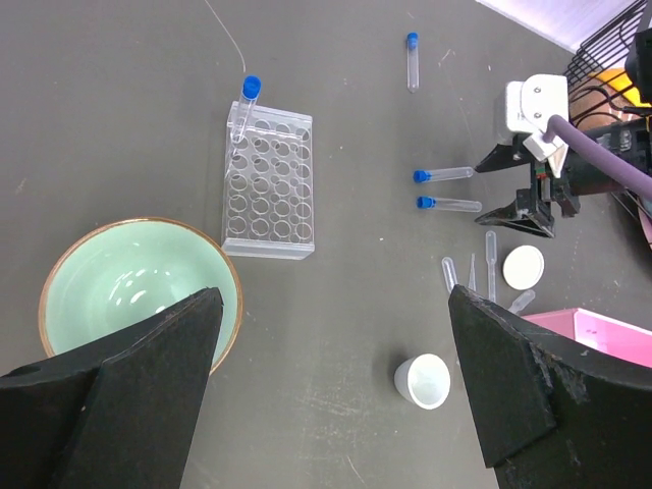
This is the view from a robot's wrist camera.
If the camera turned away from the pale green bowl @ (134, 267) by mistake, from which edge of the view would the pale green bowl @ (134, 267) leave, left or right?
Left
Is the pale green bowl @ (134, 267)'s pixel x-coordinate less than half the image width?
Yes
